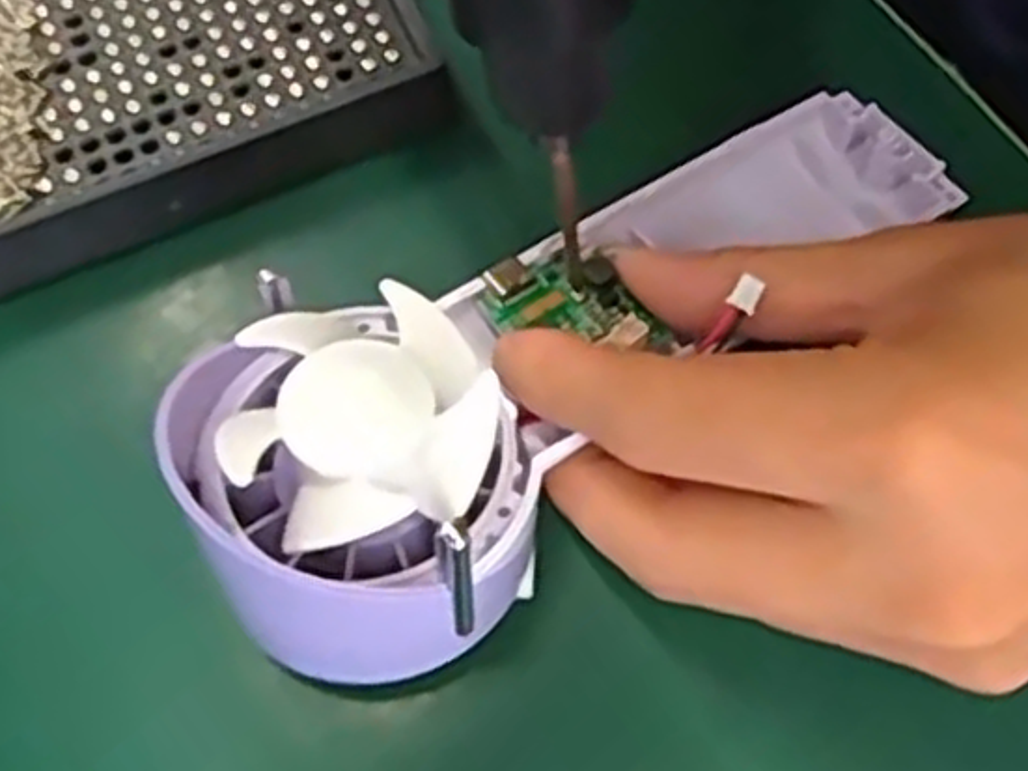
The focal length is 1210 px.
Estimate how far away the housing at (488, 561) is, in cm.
25.0
